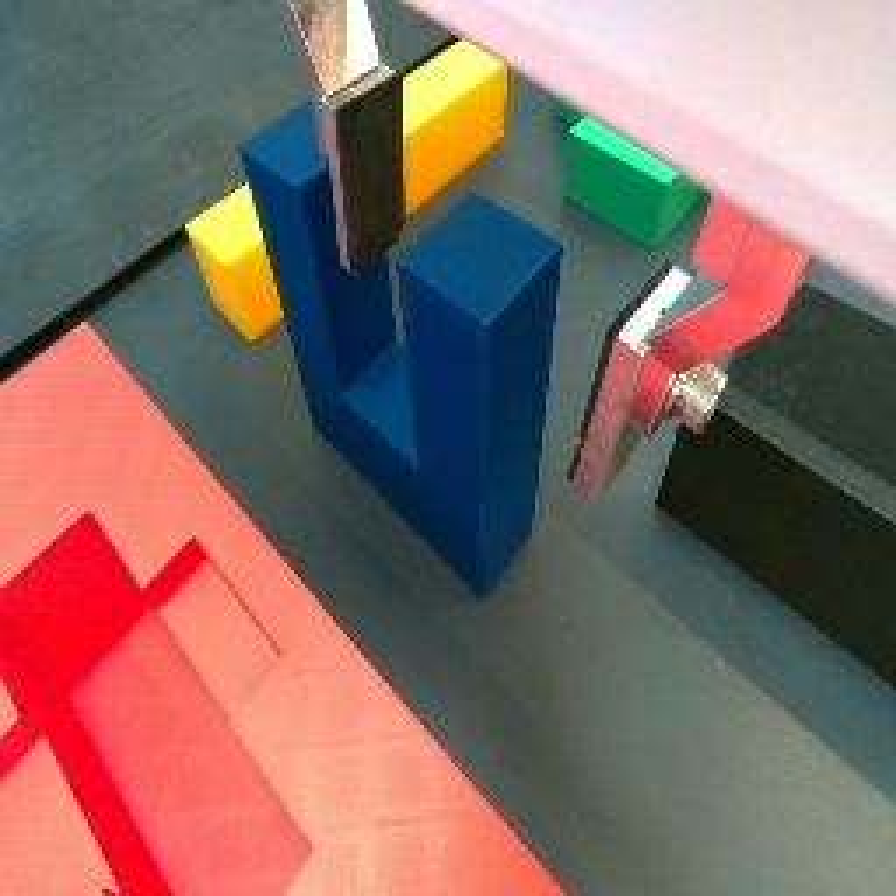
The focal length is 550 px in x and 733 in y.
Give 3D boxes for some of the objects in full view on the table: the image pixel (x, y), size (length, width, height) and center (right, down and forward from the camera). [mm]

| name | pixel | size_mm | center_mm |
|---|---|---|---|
| blue U-shaped block | [446, 421] | [98, 31, 100] | [-15, -20, 189] |

